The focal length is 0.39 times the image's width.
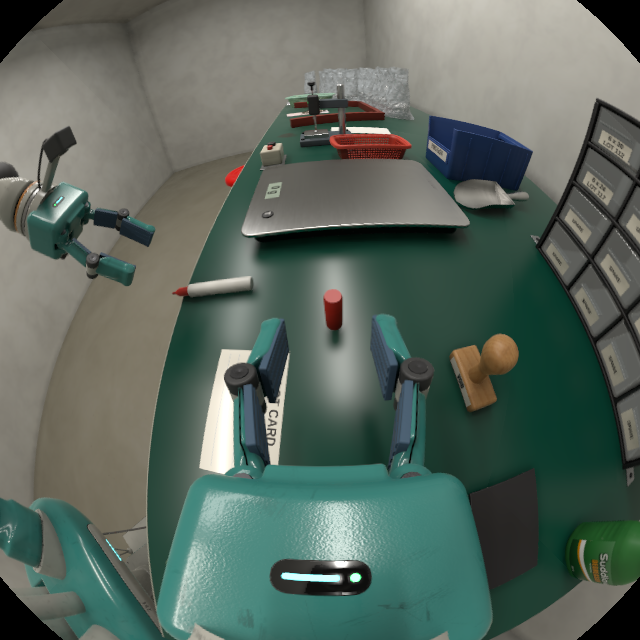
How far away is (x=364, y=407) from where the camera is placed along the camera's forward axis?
20.8 cm

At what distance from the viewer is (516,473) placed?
15.0cm

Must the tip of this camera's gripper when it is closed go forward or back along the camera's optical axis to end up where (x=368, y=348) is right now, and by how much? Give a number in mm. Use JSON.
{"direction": "forward", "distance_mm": 105}

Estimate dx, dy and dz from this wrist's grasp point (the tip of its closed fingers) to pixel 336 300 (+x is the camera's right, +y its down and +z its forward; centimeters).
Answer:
(1.0, -3.2, 8.2)

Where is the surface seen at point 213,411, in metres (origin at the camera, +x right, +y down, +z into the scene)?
(-0.103, 0.089, 0.214)

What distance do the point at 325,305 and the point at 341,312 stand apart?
0.064 ft

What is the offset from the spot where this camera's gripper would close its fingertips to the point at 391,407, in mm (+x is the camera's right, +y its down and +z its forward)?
(59, 63, 70)

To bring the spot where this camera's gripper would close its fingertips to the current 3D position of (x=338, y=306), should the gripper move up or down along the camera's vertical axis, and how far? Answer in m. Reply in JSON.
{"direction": "up", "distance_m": 0.027}

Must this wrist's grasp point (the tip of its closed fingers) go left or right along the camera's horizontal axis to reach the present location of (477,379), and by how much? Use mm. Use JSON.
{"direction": "right", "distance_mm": 136}

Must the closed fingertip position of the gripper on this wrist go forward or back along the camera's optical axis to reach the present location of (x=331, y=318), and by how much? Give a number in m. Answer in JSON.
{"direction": "forward", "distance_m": 0.101}

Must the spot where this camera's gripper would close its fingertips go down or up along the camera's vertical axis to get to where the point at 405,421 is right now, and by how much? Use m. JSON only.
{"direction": "down", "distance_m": 0.020}

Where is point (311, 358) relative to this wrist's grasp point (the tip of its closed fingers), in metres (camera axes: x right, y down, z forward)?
(-0.013, 0.023, 0.104)

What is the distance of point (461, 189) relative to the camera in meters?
0.39

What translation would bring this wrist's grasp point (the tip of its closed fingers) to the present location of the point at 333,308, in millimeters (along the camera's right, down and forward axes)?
(7, -25, 87)

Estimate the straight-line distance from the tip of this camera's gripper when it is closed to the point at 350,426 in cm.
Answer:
10.3

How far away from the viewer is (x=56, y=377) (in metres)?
1.07

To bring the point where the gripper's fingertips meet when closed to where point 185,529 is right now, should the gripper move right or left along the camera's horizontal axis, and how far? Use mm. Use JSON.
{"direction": "left", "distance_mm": 35}

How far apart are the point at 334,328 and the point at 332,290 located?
0.04 m

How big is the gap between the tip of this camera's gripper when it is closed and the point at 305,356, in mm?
109

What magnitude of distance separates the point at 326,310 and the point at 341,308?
14 millimetres
